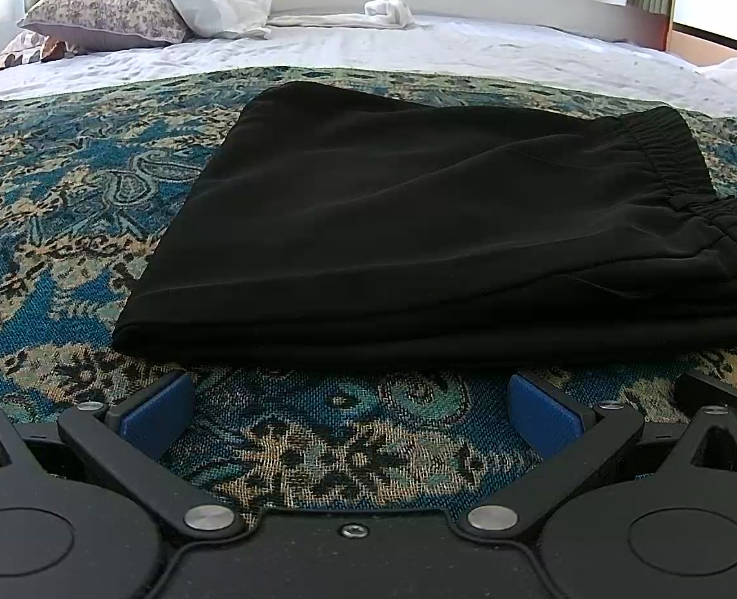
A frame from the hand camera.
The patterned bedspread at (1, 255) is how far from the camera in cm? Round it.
20 centimeters.
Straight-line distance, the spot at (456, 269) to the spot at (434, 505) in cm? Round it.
8 centimeters.
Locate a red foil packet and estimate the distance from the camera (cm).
Not in view.
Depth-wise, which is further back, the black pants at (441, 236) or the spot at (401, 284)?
The black pants at (441, 236).
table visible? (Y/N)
N.
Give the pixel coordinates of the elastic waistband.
(673, 158)
